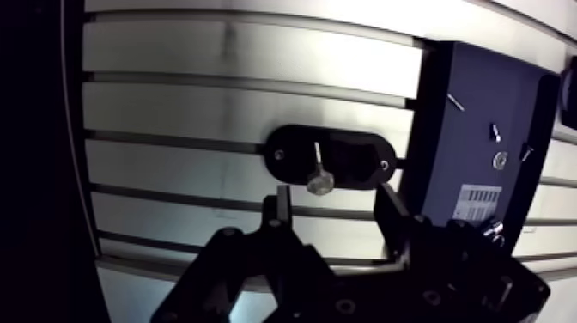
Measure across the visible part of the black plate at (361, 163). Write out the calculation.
Real size: about 10.5 cm
Edge pixels: (263, 152), (396, 162)
Apparent size = sqrt((396 - 263)^2 + (162 - 152)^2) = 133 px
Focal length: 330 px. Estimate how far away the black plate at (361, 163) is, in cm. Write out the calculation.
Distance = focal length * real size / apparent size = 330 * 10.5 / 133 = 26.1 cm
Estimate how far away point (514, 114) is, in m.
0.236
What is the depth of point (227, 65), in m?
0.232
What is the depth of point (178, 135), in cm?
25.0
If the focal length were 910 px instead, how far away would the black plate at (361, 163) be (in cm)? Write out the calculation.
Distance = focal length * real size / apparent size = 910 * 10.5 / 133 = 71.8 cm
